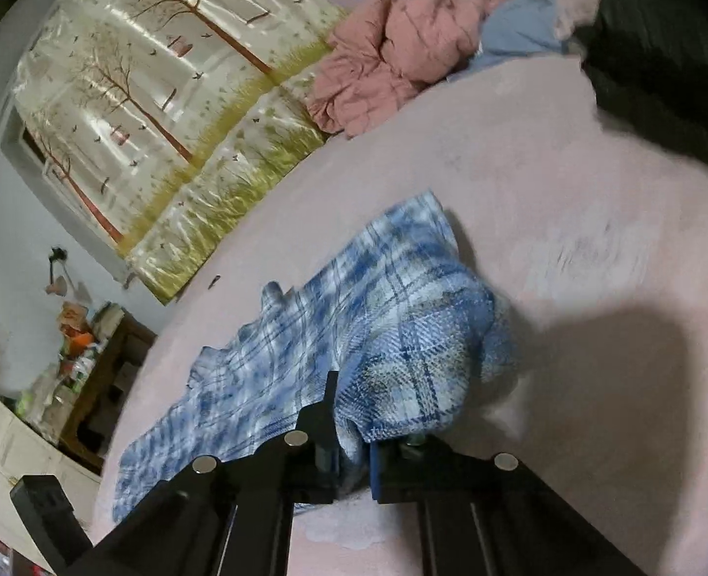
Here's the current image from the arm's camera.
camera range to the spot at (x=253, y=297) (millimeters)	462
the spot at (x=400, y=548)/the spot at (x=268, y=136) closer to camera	spot at (x=400, y=548)
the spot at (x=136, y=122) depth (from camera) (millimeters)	976
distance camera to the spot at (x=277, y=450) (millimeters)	76
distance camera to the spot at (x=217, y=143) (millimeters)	1083
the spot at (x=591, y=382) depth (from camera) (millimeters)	85
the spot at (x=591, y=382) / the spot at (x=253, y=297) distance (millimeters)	455
